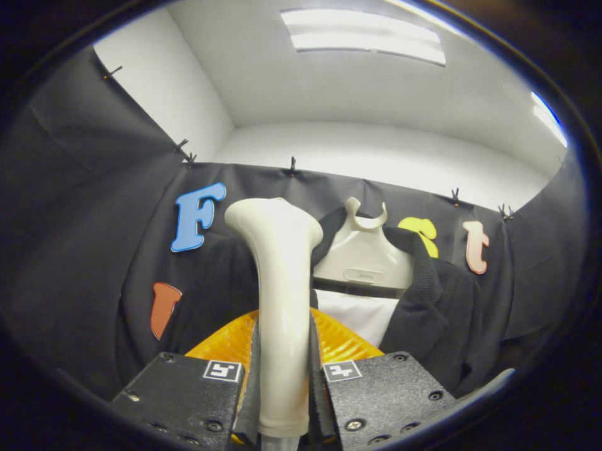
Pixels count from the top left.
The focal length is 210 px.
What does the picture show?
A gripper holds a pale, handle-like object in front of a dark garment on a hanger, with black cloth and colourful letters behind it.
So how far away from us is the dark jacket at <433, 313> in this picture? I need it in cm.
~15.7 centimeters
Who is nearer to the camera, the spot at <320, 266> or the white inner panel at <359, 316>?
The white inner panel at <359, 316>
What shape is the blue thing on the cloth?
It is shaped like the letter F.
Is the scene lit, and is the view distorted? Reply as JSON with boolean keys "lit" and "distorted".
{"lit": true, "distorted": true}
